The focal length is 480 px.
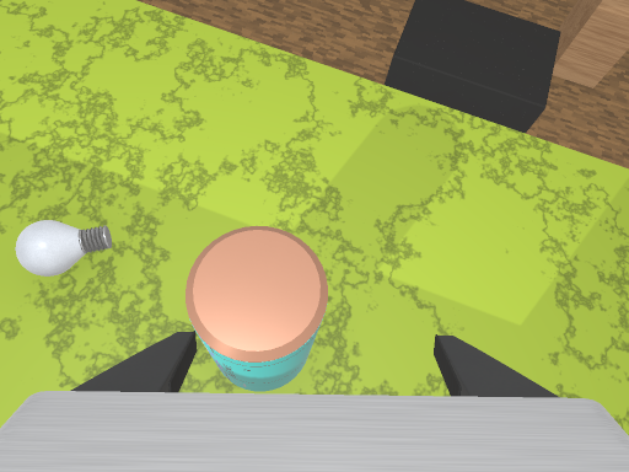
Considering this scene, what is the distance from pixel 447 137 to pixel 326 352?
214 mm

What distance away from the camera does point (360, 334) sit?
0.340 metres

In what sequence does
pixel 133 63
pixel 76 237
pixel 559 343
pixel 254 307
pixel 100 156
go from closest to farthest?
pixel 254 307 < pixel 76 237 < pixel 559 343 < pixel 100 156 < pixel 133 63

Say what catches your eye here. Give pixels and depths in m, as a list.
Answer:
- can (257, 305): 0.217 m
- bulb (58, 246): 0.314 m

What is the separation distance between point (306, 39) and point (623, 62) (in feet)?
3.884

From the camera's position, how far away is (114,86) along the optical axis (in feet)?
1.342

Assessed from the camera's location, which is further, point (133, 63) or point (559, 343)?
point (133, 63)

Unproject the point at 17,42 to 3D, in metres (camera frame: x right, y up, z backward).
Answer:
(-0.258, 0.168, -0.420)

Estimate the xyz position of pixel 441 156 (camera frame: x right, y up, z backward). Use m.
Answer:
(0.107, 0.067, -0.407)

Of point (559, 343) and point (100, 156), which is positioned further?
point (100, 156)

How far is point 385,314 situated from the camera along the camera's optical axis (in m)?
0.347

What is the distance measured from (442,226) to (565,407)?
30.5 centimetres

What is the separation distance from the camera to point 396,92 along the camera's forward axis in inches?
16.99

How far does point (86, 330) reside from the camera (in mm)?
326

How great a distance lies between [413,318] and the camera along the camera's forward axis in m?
0.348

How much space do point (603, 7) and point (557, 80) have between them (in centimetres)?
29.5

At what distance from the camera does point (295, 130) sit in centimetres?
40.6

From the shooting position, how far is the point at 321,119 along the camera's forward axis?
0.413m
